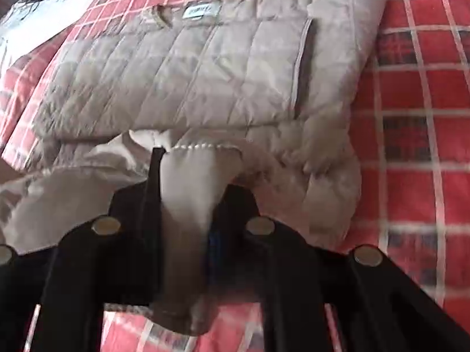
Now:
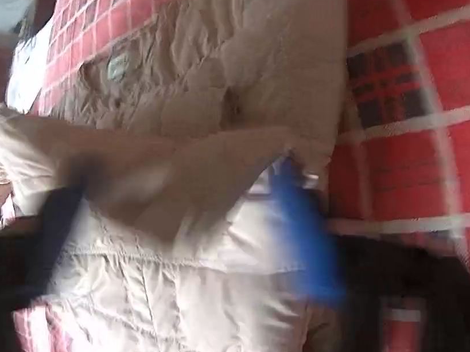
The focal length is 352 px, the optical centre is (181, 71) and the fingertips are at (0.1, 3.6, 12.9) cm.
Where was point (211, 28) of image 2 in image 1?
[294, 0]
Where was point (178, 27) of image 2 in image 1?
out of view
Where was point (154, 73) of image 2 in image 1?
[237, 17]
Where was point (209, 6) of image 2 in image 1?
out of view
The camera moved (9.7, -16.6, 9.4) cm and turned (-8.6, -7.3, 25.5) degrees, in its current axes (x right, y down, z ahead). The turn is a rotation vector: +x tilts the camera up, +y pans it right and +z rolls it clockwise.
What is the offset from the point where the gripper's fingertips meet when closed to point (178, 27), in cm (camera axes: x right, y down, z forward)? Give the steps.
In image 1: out of view, so can't triangulate
Depth by eye: about 28.9 cm
Right of the camera = (x - centre x) * depth / focal length = (178 - 181) * 28.9 / 352 = -0.2 cm
Down from the camera = (y - centre y) * depth / focal length = (27 - 71) * 28.9 / 352 = -3.6 cm
From the fingertips = (right, down, depth) - fingertips = (-0.2, -3.6, 28.9) - (0.1, 3.6, 12.9) = (-0.3, -7.2, 16.0) cm
Is that point where the fingertips would close? no
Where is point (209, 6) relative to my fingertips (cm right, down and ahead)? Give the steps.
In image 1: out of view, so can't triangulate
Depth by eye: about 26.4 cm
Right of the camera = (x - centre x) * depth / focal length = (209 - 181) * 26.4 / 352 = 2.1 cm
Down from the camera = (y - centre y) * depth / focal length = (6 - 71) * 26.4 / 352 = -4.9 cm
From the fingertips = (right, down, depth) - fingertips = (2.1, -4.9, 26.4) - (0.1, 3.6, 12.9) = (2.0, -8.5, 13.5) cm
Is that point where the fingertips would close? no
